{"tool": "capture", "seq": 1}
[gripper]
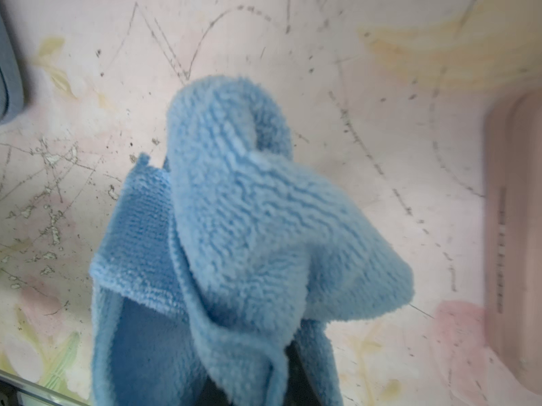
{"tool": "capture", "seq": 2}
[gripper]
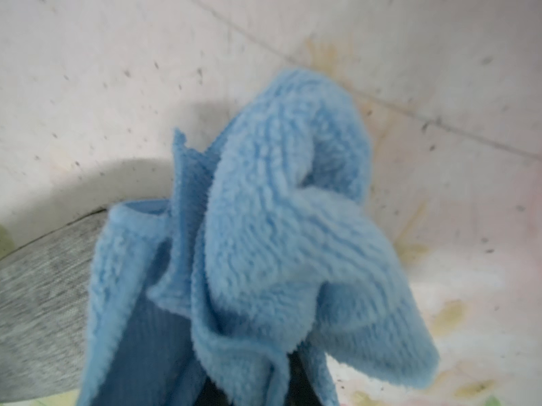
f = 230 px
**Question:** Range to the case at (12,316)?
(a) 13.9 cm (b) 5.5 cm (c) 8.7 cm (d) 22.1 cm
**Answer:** c

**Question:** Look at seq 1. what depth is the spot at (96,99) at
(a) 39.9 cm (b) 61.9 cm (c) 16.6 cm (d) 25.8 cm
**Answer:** c

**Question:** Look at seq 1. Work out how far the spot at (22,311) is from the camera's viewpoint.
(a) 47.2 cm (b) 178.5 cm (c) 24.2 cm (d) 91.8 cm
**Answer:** c

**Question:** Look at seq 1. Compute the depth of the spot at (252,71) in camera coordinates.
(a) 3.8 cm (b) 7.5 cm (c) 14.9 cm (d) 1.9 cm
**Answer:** c

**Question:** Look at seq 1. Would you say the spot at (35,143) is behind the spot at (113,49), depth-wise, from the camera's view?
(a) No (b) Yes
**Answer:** b

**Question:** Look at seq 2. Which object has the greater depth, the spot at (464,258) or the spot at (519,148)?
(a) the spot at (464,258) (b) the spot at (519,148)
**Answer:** a

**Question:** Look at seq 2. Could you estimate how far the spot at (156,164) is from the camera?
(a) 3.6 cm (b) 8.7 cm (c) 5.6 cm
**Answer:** b

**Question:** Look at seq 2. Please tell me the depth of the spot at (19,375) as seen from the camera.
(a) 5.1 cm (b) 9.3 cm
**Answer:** b

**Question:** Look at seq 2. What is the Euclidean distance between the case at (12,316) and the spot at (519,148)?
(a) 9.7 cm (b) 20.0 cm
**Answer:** b

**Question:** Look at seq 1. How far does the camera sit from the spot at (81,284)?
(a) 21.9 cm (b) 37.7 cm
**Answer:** a

